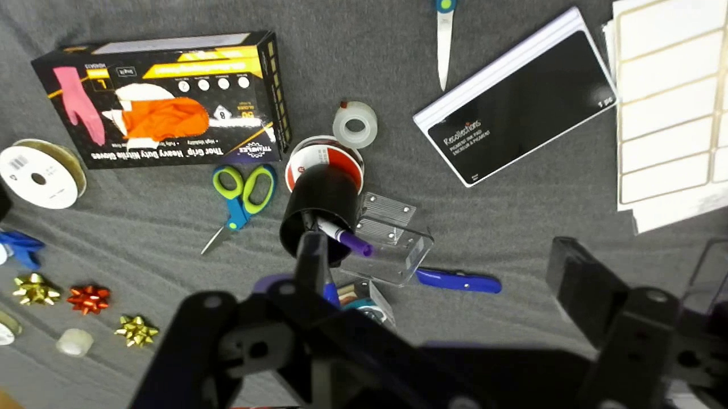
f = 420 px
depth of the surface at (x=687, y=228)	591 millimeters
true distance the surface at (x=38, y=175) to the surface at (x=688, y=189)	863 millimeters
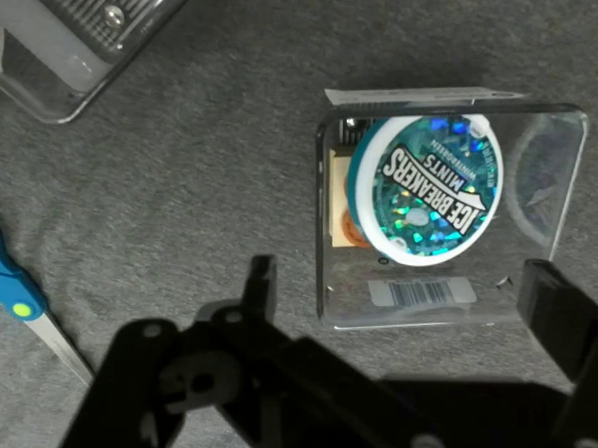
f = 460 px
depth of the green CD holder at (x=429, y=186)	194 millimeters
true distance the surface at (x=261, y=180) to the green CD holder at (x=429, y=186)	99 millimeters
